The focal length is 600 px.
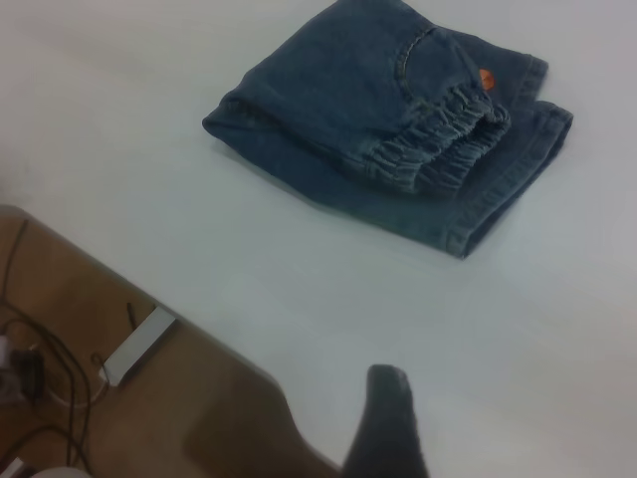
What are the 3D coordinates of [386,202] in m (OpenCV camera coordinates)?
(0.057, -0.033, 0.475)

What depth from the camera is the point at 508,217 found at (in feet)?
1.50

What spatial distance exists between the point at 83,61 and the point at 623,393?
0.55 meters

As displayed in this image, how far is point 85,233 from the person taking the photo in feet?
1.64

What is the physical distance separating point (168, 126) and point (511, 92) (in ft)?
0.98

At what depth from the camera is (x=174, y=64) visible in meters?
0.58

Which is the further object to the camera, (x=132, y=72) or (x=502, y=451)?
(x=132, y=72)

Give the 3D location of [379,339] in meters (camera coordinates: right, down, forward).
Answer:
(0.046, 0.066, 0.421)

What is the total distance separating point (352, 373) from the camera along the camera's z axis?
1.353ft

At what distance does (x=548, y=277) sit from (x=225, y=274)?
235 mm

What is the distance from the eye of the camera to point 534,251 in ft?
1.44

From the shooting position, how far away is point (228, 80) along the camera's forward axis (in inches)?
22.26

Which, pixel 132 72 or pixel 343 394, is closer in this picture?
pixel 343 394

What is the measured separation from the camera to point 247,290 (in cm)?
45.4

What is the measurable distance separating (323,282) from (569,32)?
324 mm

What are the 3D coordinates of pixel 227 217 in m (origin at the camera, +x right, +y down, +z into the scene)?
(-0.070, -0.022, 0.489)

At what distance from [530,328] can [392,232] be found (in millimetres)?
120

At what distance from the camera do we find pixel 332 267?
45.3 centimetres

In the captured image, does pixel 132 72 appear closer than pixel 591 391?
No

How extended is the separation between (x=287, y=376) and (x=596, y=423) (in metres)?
0.20

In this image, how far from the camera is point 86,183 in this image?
0.53 meters
